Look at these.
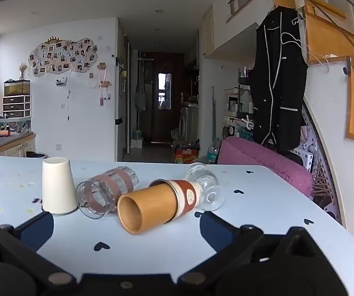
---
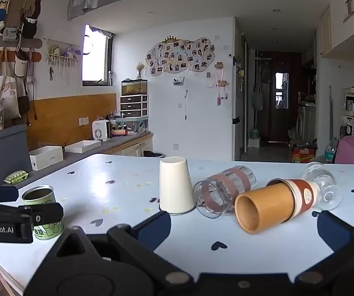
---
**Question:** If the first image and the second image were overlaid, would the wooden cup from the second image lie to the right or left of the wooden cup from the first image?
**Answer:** right

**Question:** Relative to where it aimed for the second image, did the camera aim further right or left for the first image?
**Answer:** right

